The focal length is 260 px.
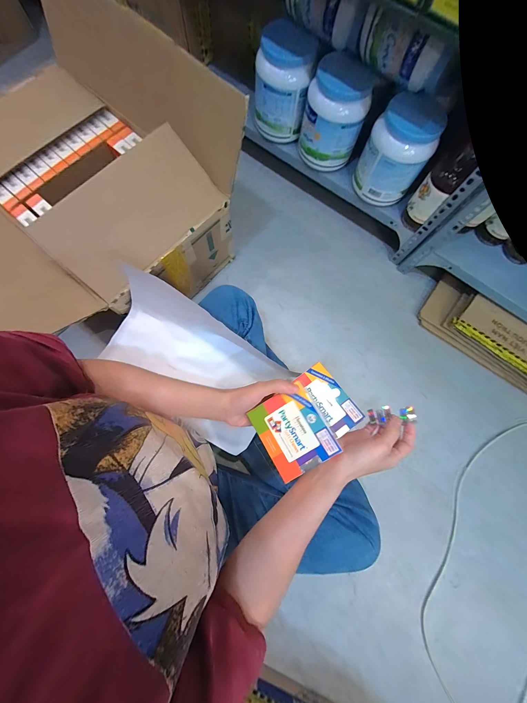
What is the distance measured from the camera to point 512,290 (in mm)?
647

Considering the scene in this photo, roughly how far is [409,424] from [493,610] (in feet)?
1.981

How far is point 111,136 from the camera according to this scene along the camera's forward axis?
59.5 cm

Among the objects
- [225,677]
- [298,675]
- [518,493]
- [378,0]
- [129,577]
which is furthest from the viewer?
[518,493]

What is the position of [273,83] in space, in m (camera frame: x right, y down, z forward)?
(0.023, -0.618, 0.594)

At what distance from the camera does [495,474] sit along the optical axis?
2.144 ft

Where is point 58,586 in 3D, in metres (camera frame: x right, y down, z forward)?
(-0.131, 0.150, 0.164)

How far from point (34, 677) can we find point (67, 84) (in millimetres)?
970

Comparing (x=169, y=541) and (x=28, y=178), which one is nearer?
(x=169, y=541)

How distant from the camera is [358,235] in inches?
31.24

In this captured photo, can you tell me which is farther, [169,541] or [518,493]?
[518,493]

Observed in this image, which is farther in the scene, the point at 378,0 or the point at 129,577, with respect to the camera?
the point at 378,0

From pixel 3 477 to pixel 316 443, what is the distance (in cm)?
28.2

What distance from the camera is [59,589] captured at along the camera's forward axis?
16.3 centimetres

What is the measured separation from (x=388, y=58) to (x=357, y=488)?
0.807 m

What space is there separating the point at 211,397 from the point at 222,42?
40.12 inches

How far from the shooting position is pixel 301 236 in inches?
30.28

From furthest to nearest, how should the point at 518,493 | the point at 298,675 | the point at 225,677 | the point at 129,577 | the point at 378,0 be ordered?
the point at 518,493
the point at 298,675
the point at 378,0
the point at 225,677
the point at 129,577

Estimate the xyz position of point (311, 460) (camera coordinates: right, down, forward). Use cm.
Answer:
(5.9, 13.6, 31.9)

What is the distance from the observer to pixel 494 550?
599mm

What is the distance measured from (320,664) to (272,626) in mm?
126

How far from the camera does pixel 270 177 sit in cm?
82.4

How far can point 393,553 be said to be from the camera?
596 millimetres
